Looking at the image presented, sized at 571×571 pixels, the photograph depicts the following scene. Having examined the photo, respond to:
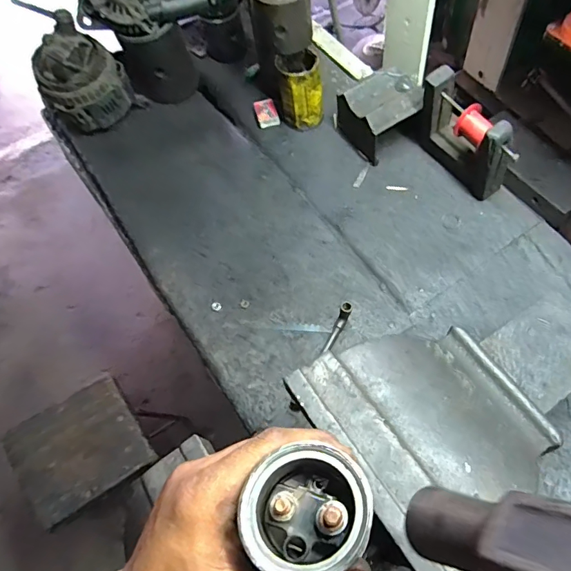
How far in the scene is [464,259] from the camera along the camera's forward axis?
0.696m

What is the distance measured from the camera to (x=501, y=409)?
1.231ft

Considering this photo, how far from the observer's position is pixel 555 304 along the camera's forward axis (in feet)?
1.534

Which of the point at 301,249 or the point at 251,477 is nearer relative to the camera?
the point at 251,477

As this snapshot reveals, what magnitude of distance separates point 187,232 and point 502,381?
579 mm

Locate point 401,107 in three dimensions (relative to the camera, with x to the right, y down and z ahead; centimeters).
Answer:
(20.0, -29.5, 75.5)

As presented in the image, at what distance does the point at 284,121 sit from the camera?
34.85 inches

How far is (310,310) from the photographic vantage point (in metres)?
0.687

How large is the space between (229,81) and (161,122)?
16.4cm

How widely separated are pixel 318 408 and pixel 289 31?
61.9 cm

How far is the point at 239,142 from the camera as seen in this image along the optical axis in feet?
2.929

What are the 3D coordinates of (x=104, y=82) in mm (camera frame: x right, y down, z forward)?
(-311, -353, 883)

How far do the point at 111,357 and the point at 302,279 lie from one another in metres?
1.203

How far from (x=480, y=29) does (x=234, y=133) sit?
75.1 centimetres

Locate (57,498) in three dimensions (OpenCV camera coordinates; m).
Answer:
(-0.465, 0.448, 0.957)

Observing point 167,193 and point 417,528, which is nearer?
point 417,528

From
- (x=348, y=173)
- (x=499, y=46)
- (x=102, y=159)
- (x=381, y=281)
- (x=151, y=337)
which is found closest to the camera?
(x=381, y=281)

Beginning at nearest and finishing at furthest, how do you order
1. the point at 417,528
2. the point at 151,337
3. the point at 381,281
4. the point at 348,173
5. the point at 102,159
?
the point at 417,528 < the point at 381,281 < the point at 348,173 < the point at 102,159 < the point at 151,337

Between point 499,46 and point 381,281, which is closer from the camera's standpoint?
point 381,281

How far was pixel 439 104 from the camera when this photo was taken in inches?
28.56

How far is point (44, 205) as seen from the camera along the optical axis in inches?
81.01

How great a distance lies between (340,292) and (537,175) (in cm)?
58.9

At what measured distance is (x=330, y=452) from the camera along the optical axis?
219 millimetres
